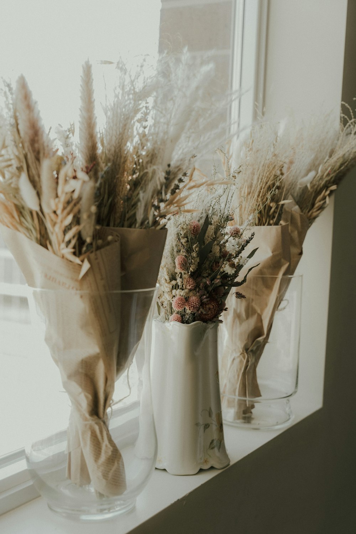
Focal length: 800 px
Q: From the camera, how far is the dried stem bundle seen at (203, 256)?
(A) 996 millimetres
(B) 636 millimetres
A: (A)
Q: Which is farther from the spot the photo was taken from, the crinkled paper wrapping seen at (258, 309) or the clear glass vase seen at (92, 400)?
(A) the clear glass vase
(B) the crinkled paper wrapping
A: (B)
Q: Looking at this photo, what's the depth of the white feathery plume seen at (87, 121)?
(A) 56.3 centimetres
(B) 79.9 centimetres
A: (B)
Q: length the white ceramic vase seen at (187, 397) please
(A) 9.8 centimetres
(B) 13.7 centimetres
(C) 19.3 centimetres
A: (C)
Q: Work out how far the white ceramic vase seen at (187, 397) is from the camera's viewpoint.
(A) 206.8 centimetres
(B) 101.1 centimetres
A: (B)
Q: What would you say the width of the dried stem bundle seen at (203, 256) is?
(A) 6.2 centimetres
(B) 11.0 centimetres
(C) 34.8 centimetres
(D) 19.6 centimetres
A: (B)
